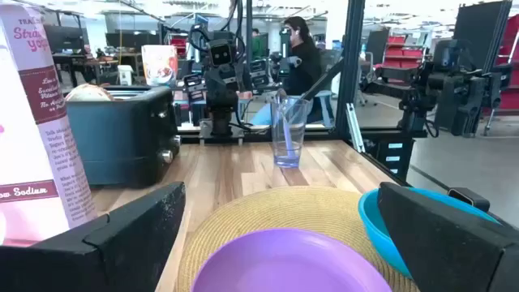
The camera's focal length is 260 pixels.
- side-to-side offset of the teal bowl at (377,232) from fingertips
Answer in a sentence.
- To line the gripper up with the teal bowl at (377,232), it needs to move 0.116 m to the right.
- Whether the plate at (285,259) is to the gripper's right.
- Yep
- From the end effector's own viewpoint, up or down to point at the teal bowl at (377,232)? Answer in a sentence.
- The gripper, to aim squarely at the teal bowl at (377,232), must move in the image down.
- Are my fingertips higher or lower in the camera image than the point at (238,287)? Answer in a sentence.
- In the camera image, the fingertips appear higher than the point at (238,287).
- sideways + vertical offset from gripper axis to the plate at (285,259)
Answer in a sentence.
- The in-plane displacement from the gripper axis to the plate at (285,259) amounts to 0.020 m to the right and 0.185 m down.
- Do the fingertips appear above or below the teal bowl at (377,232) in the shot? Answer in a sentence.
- The fingertips appear above the teal bowl at (377,232) in the shot.
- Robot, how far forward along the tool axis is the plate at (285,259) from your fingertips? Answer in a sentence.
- Ignoring sideways offset, the plate at (285,259) is ahead of the fingertips along the gripper's axis by 0.161 m.
